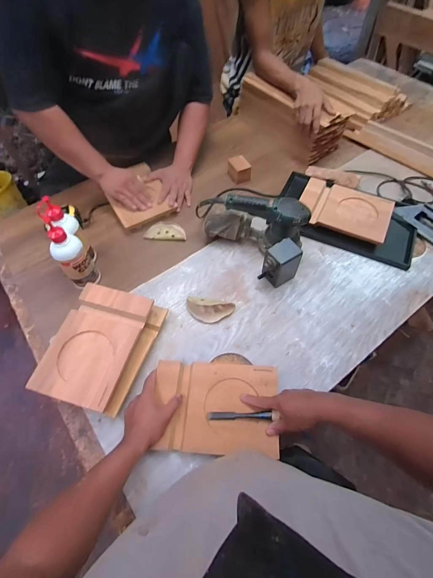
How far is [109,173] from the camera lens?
2.889 ft

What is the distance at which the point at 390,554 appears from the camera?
21.4 centimetres

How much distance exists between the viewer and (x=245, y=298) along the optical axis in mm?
767

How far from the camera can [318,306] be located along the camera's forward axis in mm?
749

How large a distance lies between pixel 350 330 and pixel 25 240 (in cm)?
96.2

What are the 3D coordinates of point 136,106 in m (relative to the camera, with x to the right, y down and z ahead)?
(-0.229, -0.520, 0.859)

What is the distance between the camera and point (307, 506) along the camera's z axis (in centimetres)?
28.0

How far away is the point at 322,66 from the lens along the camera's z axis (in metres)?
1.302

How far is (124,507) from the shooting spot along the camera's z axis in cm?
54.7

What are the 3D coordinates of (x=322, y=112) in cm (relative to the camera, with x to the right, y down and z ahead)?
(33.2, -55.5, 94.8)

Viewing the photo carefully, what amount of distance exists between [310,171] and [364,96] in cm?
49.0

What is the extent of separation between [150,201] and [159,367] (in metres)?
0.515

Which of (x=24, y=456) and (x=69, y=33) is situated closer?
(x=69, y=33)

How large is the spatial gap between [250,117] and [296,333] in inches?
34.73

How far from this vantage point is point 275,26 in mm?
1024

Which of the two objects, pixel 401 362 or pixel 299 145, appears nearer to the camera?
pixel 299 145

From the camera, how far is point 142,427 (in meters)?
0.544

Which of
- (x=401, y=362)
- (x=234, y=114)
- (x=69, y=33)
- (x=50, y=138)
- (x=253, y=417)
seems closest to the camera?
(x=253, y=417)

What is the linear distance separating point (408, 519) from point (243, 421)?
36.7 cm

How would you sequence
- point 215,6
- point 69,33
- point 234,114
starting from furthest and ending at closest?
1. point 215,6
2. point 234,114
3. point 69,33

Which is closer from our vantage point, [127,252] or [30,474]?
[127,252]

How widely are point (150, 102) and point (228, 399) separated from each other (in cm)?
81.7

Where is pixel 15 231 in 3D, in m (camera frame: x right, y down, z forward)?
(-0.627, -0.179, 0.943)
